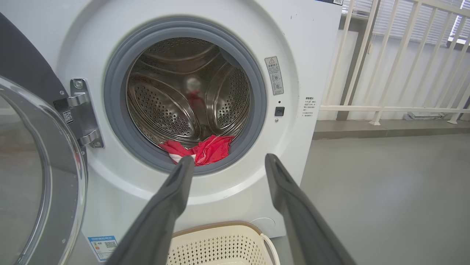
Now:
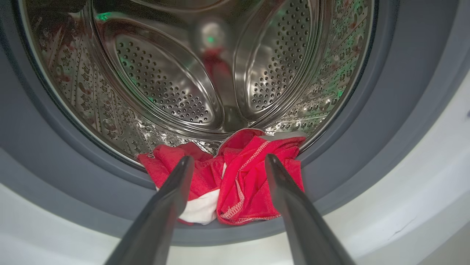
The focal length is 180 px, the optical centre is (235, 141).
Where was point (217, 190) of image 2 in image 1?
[195, 154]
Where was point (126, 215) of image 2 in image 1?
[158, 160]
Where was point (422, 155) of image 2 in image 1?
[267, 133]
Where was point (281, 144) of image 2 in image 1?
[223, 138]
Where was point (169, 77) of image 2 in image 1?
[165, 106]
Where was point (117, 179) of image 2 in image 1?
[152, 149]
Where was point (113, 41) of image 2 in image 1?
[133, 85]
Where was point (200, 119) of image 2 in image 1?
[185, 133]
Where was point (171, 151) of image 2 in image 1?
[174, 143]
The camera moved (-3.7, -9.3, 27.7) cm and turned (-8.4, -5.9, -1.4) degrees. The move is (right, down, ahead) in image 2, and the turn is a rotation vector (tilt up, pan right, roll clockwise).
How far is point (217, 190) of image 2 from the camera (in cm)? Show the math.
Match in image 1: (195, 154)
Lens distortion: small
With the camera's turn undone = (195, 154) rotated by (8.4, 5.9, 1.4) degrees = (214, 127)
Parallax in y = 127 - 190 = -63 px
Pixels from centre = 127 - 141 = -14 px
Depth = (focal length * move down - pixels from centre * move ahead) / parallax = (180 * (-9.3) - (-14) * 27.7) / (-63) = (-1674 - (-387.8)) / (-63) = -1286.2 / (-63) = 20.4 cm
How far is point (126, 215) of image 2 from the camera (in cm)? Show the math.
Match in image 1: (158, 160)
Lens distortion: small
With the camera's turn undone = (158, 160) rotated by (8.4, 5.9, 1.4) degrees = (179, 132)
Parallax in y = 132 - 215 = -83 px
Pixels from centre = 132 - 141 = -9 px
Depth = (focal length * move down - pixels from centre * move ahead) / parallax = (180 * (-9.3) - (-9) * 27.7) / (-83) = (-1674 - (-249.3)) / (-83) = -1424.7 / (-83) = 17.2 cm
